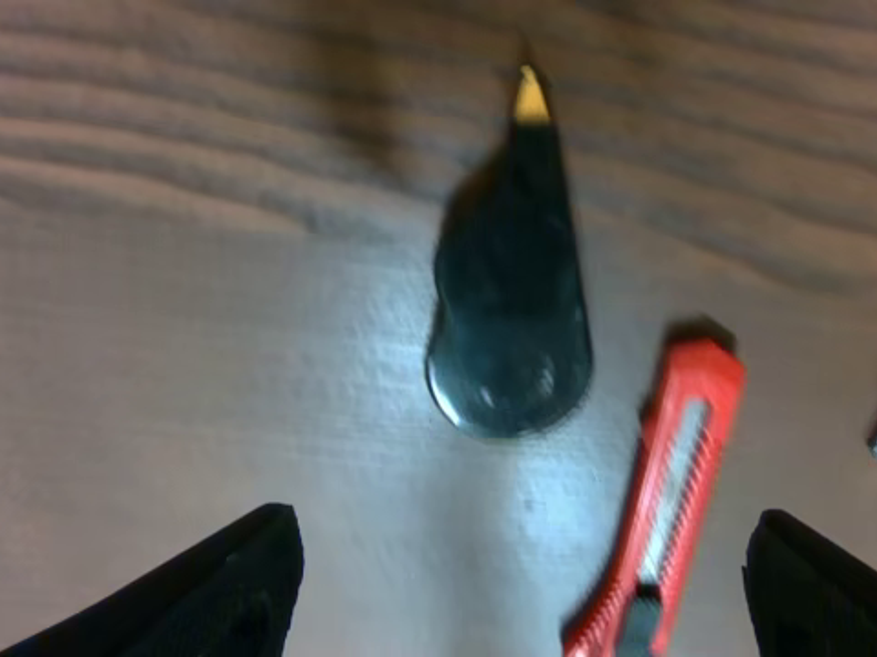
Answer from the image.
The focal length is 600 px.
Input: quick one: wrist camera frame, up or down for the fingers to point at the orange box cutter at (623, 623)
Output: Down
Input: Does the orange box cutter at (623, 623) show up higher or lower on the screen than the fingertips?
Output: Lower
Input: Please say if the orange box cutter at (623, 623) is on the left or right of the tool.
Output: Right
